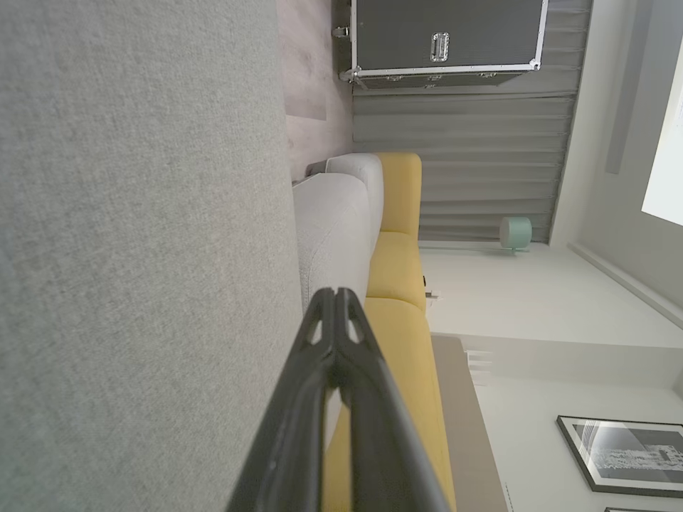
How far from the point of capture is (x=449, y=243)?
366.0 cm

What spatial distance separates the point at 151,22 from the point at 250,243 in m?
0.138

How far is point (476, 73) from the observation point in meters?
2.312

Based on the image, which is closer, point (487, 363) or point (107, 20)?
point (107, 20)

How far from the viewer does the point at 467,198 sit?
3568 millimetres

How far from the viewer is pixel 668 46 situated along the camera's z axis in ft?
7.997

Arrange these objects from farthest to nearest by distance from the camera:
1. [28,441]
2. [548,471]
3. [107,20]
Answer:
[548,471]
[107,20]
[28,441]

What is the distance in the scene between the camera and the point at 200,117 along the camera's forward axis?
0.617 ft

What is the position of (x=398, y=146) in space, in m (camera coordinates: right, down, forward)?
(0.560, -1.080, 3.473)

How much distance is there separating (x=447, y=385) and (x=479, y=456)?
388 millimetres

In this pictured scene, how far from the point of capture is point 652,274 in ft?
8.137

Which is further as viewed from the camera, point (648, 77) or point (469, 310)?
point (648, 77)

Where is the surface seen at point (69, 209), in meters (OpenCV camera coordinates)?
(-0.092, -0.016, 0.113)

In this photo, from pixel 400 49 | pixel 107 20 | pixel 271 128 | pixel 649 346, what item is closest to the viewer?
pixel 107 20

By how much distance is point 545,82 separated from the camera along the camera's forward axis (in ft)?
10.320

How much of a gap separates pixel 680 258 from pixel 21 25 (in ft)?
10.357

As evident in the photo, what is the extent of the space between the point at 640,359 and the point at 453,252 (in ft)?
5.655

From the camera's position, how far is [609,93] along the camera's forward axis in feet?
10.041

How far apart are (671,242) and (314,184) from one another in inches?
102.27

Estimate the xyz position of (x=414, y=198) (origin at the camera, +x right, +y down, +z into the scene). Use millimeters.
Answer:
(575, -452, 2788)

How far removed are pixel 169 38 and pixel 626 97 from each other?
12.689 feet

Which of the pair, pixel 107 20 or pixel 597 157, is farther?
pixel 597 157

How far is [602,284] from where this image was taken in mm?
2655
